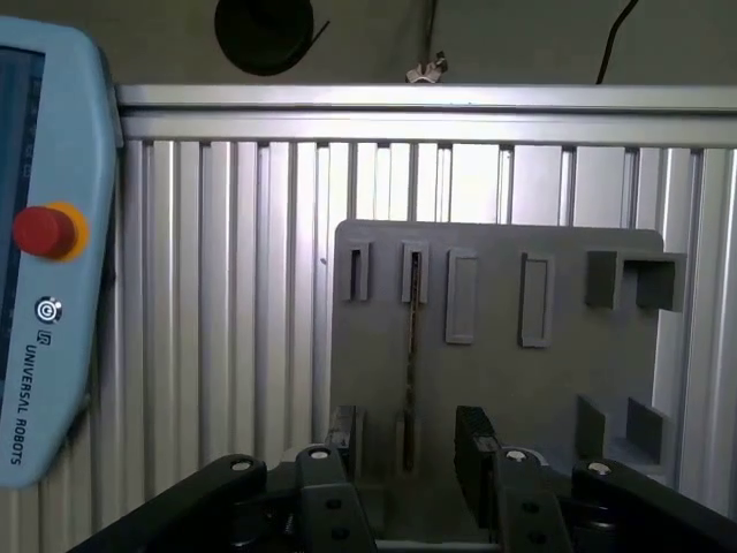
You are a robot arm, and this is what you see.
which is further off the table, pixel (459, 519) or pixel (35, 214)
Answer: Pixel (35, 214) is higher.
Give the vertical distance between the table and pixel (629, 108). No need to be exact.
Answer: Its height is 0 cm.
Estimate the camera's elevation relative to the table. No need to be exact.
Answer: The camera is at 30 cm.
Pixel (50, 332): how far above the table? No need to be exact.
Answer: Its height is 3 cm.
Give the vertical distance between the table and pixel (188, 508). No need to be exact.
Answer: It's 22 cm up.
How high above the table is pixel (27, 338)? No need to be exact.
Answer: It's 3 cm up.
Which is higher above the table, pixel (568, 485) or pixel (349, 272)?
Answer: Pixel (568, 485) is higher.
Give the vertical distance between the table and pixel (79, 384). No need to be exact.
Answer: Its height is 3 cm.
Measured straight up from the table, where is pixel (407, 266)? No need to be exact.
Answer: It's 2 cm up.
